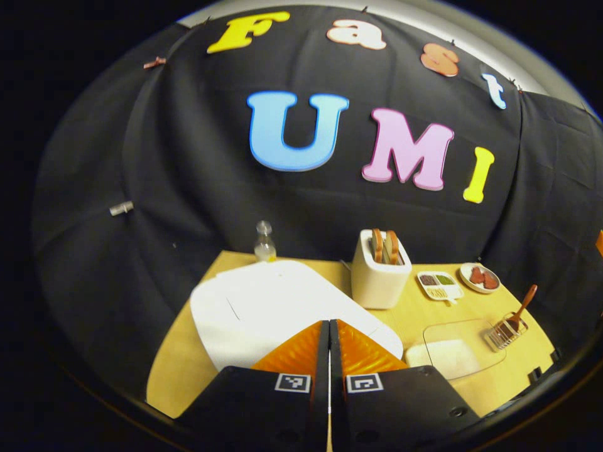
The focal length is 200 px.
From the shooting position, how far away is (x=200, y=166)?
600 millimetres

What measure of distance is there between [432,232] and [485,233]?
0.422m

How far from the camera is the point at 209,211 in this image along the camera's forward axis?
0.677 meters

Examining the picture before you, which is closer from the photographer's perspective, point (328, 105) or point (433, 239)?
point (328, 105)

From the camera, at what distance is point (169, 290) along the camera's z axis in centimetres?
77.6

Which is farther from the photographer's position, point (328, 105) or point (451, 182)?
point (451, 182)

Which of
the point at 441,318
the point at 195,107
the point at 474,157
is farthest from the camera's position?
the point at 474,157

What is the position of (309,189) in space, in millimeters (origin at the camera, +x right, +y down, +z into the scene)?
(24, -138, 655)

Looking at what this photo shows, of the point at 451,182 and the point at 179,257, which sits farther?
the point at 179,257

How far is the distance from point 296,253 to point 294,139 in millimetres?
465

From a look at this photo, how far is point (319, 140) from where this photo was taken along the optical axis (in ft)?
1.905

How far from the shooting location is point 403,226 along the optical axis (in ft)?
2.373

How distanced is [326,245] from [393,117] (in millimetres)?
588

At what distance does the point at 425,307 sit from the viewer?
46.0cm

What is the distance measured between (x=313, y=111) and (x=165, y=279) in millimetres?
982

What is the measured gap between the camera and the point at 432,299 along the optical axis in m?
0.492

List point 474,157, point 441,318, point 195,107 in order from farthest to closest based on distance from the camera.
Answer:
point 474,157 > point 195,107 > point 441,318

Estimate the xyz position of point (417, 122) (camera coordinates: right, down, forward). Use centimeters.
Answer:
(39.5, -42.3, 53.6)

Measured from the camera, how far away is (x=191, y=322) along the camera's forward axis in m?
0.374

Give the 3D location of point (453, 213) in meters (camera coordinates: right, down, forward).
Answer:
(0.656, -0.069, 0.693)

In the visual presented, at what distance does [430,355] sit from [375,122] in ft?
2.519

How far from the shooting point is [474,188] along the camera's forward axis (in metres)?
0.635

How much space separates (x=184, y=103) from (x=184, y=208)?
0.438 m
